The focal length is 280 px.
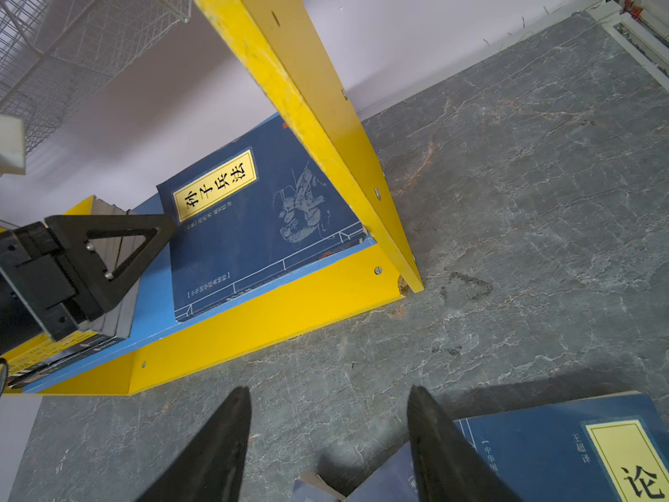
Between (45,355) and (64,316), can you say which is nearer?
(64,316)

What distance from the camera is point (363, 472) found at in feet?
0.940

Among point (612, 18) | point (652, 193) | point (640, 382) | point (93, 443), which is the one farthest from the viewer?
point (93, 443)

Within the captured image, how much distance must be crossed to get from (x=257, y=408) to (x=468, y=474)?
1.170 feet

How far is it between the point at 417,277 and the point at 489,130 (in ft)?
0.687

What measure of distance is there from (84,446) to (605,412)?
2.339ft

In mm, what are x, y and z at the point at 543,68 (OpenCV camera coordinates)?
(262, -215, 353)

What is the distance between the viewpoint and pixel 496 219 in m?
0.314

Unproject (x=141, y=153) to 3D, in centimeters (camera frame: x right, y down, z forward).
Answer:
(-37.1, -17.6, 52.5)

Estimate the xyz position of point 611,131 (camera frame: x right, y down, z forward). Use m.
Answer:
(0.287, -0.117, 0.296)

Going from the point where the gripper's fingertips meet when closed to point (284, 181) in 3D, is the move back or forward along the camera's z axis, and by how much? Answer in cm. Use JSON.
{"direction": "forward", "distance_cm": 13.9}

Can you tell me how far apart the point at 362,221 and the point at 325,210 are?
3.9 centimetres

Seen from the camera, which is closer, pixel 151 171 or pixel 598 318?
pixel 598 318

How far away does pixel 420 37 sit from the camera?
1.345ft

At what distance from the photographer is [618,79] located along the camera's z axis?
1.017 feet

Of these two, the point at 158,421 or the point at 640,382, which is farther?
the point at 158,421

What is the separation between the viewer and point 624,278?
251 mm

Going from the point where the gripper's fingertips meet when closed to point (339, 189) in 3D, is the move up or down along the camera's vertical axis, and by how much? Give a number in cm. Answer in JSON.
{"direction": "up", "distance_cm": 7.9}

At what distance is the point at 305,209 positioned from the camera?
220 millimetres

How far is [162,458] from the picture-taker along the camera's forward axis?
1.317 feet

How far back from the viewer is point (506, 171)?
32.8 centimetres

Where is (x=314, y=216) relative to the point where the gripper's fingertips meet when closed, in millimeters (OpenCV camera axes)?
(-12, -73, 120)

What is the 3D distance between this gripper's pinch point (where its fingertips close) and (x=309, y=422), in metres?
0.270

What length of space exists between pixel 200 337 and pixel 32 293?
29.8cm

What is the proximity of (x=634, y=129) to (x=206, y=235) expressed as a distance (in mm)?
432

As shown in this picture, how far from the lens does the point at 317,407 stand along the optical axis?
0.329 m

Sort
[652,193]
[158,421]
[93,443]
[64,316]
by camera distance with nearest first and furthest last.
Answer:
[64,316]
[652,193]
[158,421]
[93,443]
